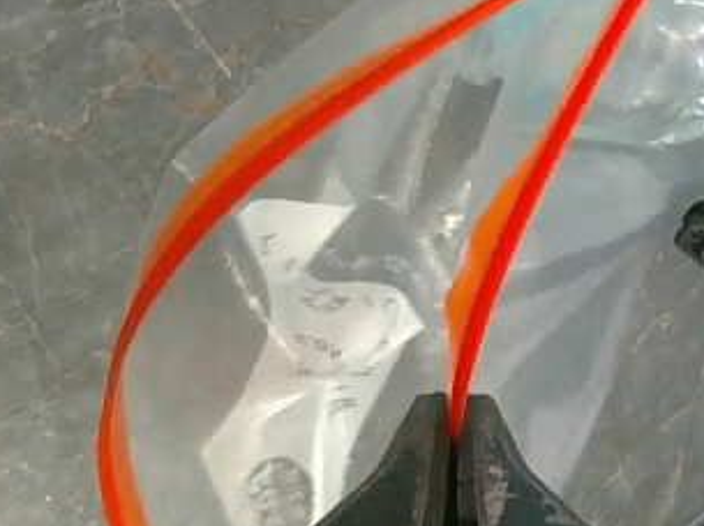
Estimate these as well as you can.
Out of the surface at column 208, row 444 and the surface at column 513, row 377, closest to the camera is the surface at column 208, row 444.
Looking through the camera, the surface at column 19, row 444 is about 27.8 cm away.
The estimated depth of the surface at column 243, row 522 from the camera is 33.5 cm.
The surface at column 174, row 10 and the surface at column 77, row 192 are 6.6 cm apart.
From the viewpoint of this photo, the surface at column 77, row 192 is 28.2 cm away.
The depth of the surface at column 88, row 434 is 29.2 cm.
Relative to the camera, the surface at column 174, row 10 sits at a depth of 29.7 cm.
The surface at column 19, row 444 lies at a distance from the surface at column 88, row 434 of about 2.1 cm.
